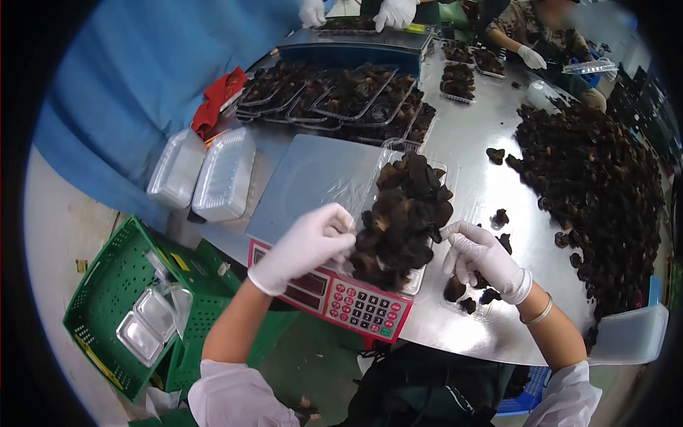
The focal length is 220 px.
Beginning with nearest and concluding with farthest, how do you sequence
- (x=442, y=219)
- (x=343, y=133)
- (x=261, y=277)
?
(x=261, y=277)
(x=442, y=219)
(x=343, y=133)

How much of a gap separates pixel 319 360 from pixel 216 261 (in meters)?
0.789

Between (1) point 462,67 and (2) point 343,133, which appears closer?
(2) point 343,133

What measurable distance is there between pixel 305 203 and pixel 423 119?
0.356 metres

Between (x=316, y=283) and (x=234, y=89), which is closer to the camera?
(x=316, y=283)

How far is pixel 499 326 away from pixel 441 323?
125 mm

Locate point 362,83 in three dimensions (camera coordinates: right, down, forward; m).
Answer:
(0.012, -0.301, 0.428)

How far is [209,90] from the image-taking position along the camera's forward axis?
2.093 ft

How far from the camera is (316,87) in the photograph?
1.576ft

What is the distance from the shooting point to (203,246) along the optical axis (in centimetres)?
89.0

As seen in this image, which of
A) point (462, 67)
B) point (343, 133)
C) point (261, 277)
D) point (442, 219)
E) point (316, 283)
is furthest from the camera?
point (462, 67)

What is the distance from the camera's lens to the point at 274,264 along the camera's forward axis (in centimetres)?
23.1

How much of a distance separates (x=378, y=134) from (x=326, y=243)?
1.009 feet

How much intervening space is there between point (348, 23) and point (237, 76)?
1.786 ft

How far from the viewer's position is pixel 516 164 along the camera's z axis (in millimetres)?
434

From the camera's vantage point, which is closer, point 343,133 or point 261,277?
point 261,277

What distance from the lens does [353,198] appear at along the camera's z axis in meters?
0.339

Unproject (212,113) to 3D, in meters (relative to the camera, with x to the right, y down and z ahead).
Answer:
(-0.550, -0.392, 0.623)

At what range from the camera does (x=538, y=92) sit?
0.490 meters

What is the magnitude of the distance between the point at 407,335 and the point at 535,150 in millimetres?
569

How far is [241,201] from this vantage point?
1.508 feet

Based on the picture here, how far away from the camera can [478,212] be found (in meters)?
0.406

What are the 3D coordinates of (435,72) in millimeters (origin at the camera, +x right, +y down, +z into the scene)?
(274, -503, 604)
